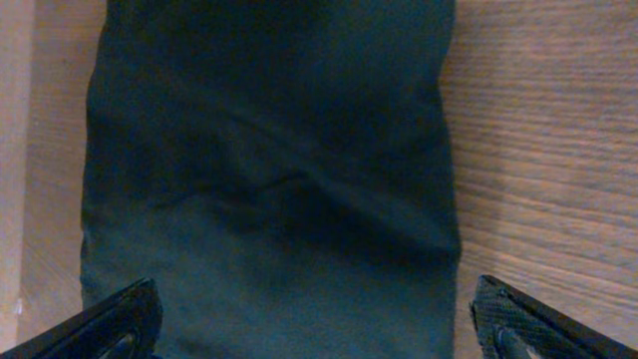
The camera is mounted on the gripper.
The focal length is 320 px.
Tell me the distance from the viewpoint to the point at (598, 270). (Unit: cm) 11.1
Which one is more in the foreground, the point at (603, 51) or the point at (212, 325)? point at (603, 51)
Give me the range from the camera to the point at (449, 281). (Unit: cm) 11.9
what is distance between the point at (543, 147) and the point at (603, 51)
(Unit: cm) 3.6
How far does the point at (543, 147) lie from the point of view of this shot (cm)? 11.9
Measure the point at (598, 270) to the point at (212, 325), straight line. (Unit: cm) 15.1
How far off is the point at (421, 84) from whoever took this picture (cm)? 12.8
